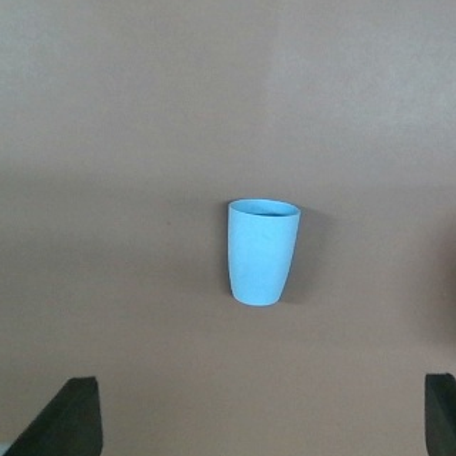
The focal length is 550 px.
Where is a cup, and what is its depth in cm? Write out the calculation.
Position in the image: (262, 227)
Endpoints: (264, 200), (264, 305)
Size in pixels = 305 - 200 = 105 px
Actual size ~ 11.9 cm
Distance = focal length * actual size / size in pixels = 550 * 11.9 / 105 = 62.3 cm
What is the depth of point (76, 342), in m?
0.67
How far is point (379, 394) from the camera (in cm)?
66.1
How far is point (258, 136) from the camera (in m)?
0.63
